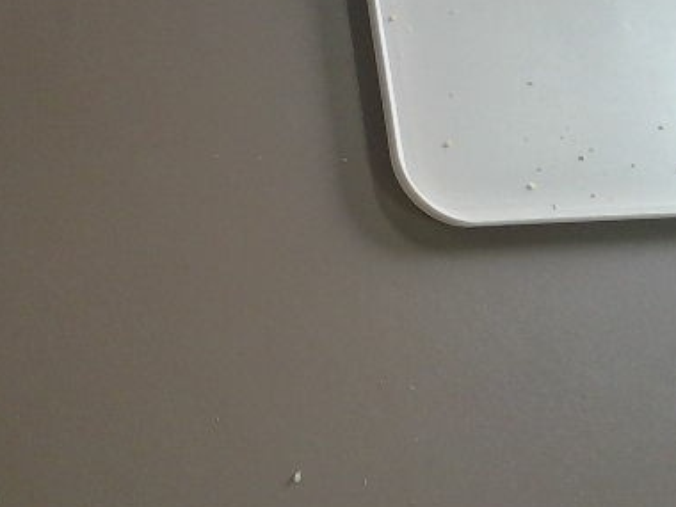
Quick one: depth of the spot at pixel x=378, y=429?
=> ~34.3 cm
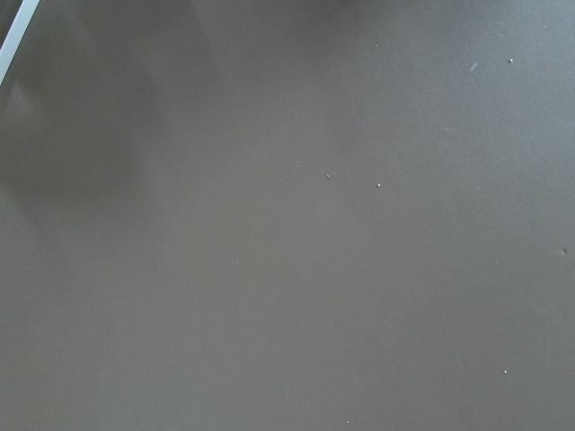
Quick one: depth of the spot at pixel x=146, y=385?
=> ~32.1 cm
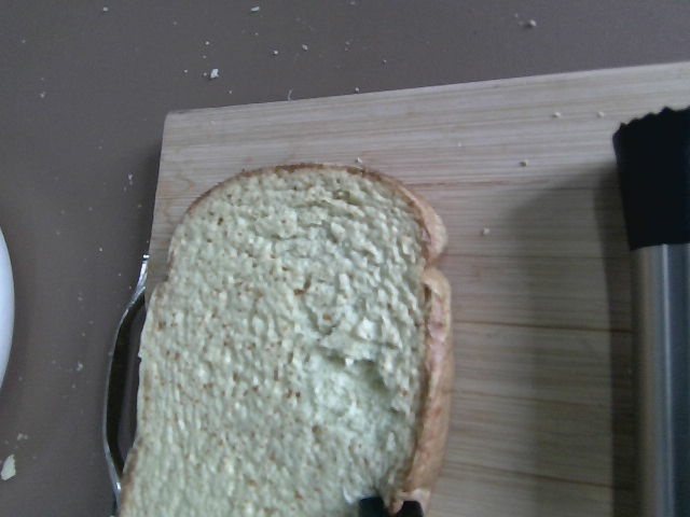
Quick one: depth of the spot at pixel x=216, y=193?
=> ~18.7 cm
